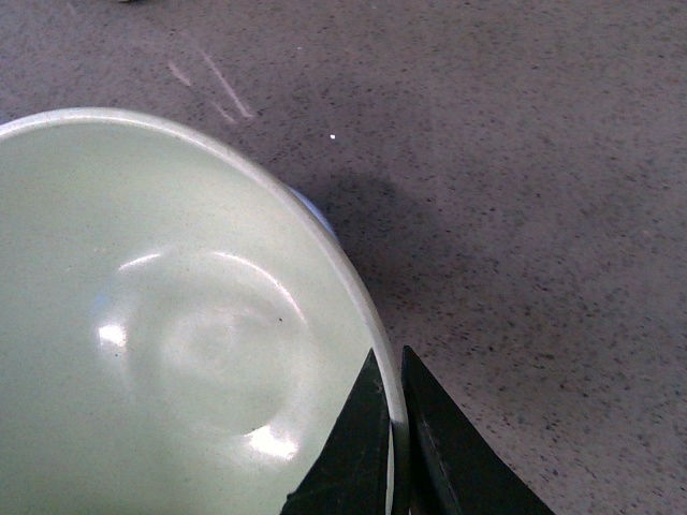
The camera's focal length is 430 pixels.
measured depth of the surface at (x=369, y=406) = 7.7 cm
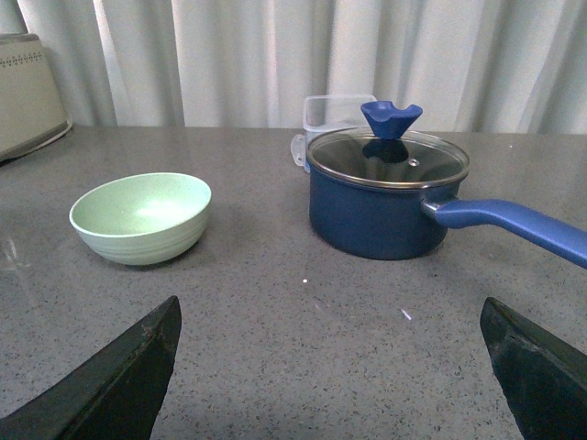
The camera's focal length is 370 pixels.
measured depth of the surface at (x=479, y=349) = 28.1 cm
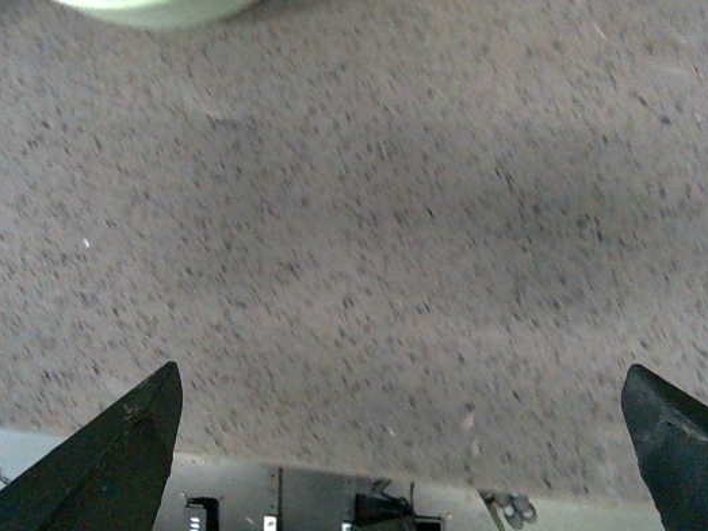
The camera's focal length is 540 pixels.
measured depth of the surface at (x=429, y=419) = 20.5 cm
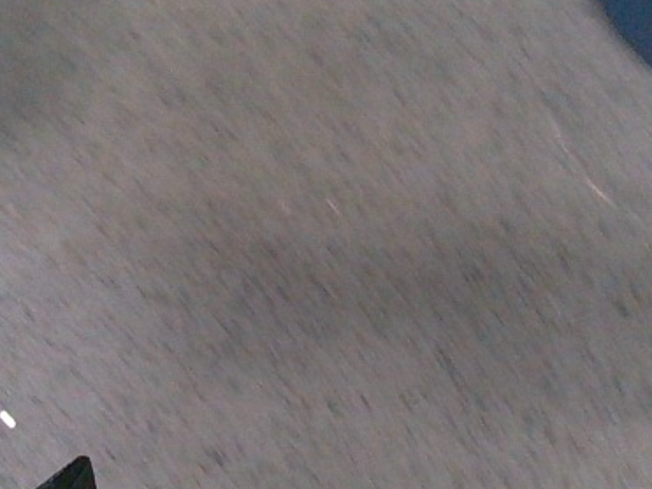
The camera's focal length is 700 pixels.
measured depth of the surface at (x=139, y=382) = 26.6 cm
